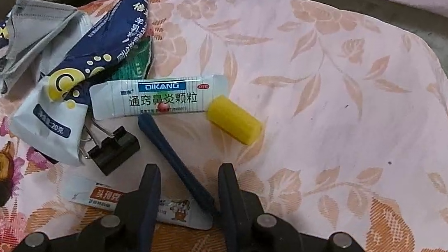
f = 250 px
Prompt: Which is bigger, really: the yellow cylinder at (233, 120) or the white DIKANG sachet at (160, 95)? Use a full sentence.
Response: Between the yellow cylinder at (233, 120) and the white DIKANG sachet at (160, 95), the physically larger object is the white DIKANG sachet.

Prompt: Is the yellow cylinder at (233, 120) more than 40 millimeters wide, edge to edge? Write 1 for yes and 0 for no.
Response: 0

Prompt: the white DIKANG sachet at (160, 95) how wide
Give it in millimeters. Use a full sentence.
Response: The estimated width of the white DIKANG sachet at (160, 95) is 20 millimeters.

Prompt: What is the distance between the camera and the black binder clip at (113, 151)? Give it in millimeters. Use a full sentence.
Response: The range from the camera to the black binder clip at (113, 151) is 122 millimeters.

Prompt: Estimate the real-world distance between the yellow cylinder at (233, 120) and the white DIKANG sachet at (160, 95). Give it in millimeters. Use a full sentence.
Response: The yellow cylinder at (233, 120) and the white DIKANG sachet at (160, 95) are 43 millimeters apart.

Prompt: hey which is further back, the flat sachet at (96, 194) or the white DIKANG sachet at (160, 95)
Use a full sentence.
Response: Comparing how far the flat sachet at (96, 194) and the white DIKANG sachet at (160, 95) are from the camera, the farther is the white DIKANG sachet.

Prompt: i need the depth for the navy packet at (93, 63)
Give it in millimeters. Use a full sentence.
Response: The navy packet at (93, 63) sits 134 millimeters from the camera.

